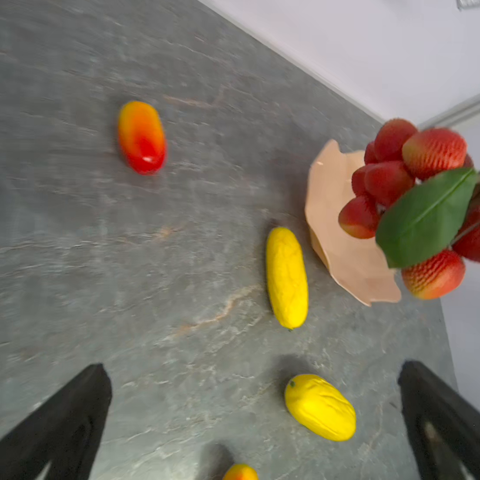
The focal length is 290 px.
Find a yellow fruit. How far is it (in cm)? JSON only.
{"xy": [319, 406], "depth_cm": 33.3}
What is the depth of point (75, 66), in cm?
32.2
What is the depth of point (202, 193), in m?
0.378
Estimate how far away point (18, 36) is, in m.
0.296
